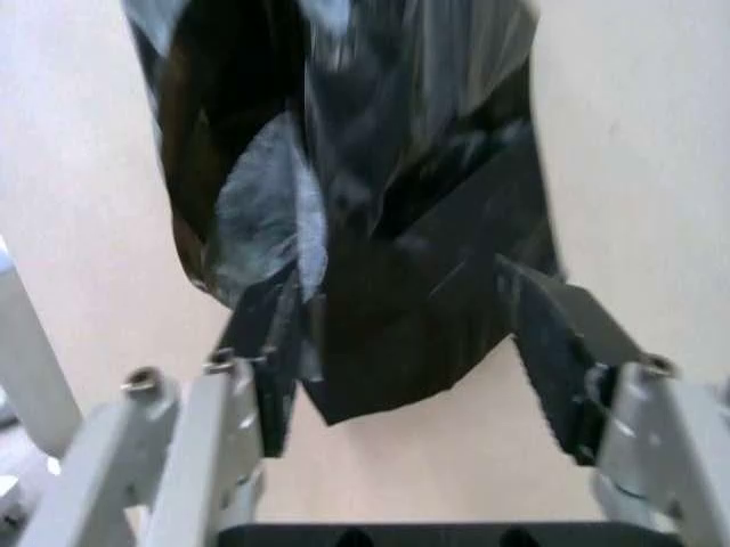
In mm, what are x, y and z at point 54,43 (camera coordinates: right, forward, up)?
(-366, 441, 207)

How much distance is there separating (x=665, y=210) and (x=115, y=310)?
2.186ft

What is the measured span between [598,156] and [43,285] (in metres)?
0.724

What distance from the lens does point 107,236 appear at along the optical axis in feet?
1.629

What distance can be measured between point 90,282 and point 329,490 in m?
0.403

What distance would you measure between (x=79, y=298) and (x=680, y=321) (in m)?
0.747

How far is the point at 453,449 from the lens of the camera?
18.33 inches

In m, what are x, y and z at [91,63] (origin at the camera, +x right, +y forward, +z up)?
(-0.319, 0.437, 0.188)

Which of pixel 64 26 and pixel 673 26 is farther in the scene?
pixel 64 26

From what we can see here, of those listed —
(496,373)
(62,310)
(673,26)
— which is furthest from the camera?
(62,310)

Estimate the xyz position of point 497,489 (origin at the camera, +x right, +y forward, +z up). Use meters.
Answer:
(0.171, 0.467, -0.201)

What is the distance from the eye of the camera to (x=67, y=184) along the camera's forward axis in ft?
1.605

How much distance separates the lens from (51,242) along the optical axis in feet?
1.707

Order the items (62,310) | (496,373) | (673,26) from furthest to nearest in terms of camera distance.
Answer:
(62,310) > (496,373) > (673,26)

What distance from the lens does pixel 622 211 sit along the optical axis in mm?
359

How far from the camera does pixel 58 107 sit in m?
0.463

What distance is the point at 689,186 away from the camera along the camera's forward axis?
342 mm

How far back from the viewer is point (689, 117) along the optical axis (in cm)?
32.9

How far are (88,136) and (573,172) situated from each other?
56.0 cm

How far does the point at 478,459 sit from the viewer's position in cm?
46.2

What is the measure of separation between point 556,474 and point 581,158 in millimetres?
278

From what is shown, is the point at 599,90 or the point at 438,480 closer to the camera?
the point at 599,90

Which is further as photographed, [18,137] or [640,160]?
[18,137]
